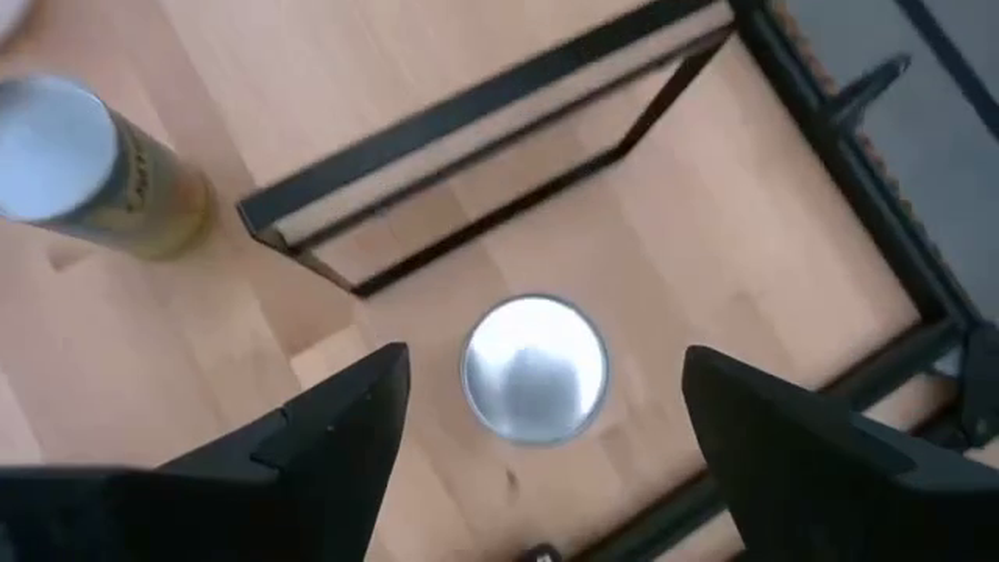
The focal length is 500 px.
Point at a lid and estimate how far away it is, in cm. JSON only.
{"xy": [56, 125], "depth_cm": 21.4}
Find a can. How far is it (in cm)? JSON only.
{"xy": [99, 184], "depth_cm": 21.5}
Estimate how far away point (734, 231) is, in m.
0.35
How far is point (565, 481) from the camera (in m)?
0.32
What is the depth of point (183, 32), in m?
0.32
